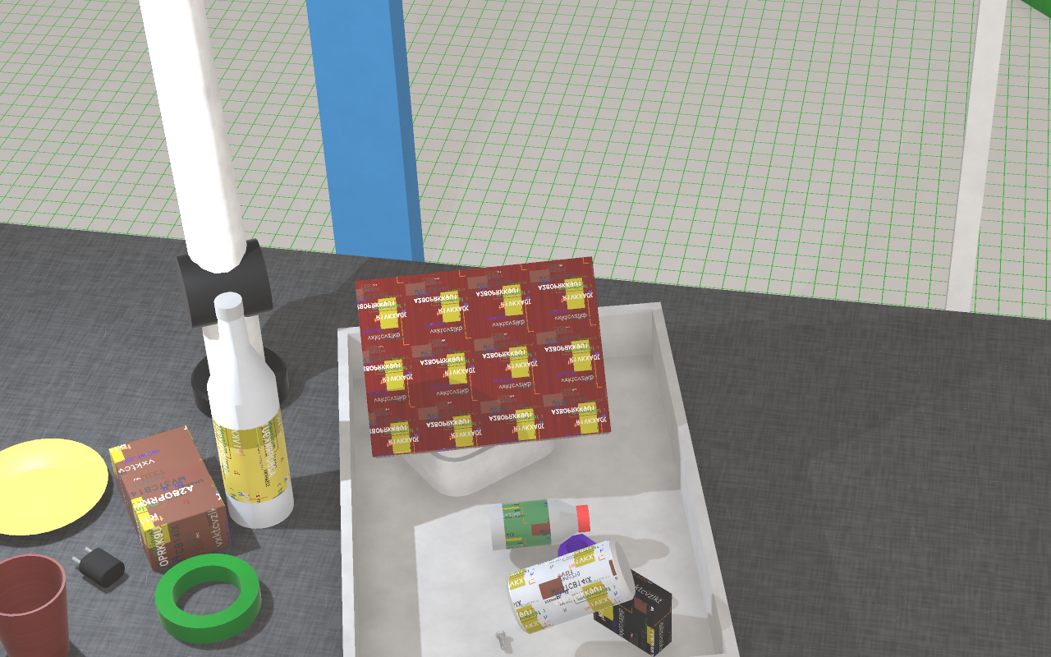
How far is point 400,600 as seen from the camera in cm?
223.9

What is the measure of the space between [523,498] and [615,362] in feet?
0.882

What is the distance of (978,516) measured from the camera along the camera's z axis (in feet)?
7.587

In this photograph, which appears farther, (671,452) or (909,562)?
(671,452)

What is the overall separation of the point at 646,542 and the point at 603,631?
0.145 meters

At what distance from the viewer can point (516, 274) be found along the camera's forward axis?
7.621ft

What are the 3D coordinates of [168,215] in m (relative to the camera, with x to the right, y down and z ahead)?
(-0.773, -0.245, 4.420)

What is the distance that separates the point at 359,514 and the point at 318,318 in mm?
384

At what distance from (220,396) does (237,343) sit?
0.067 m

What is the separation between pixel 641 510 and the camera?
2.337m

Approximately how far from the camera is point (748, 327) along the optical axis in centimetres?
259.9

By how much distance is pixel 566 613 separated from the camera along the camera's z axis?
2.104 meters

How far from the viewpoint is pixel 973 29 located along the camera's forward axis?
490.8cm

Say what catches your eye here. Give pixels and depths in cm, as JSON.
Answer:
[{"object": "box", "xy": [170, 497], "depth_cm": 229.9}, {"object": "plug", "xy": [100, 567], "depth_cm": 226.8}]

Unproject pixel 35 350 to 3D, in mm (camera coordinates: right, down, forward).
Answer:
(-629, 28, 2620)

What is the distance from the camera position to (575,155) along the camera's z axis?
4543 millimetres

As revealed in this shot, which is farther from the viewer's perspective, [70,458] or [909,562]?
[70,458]
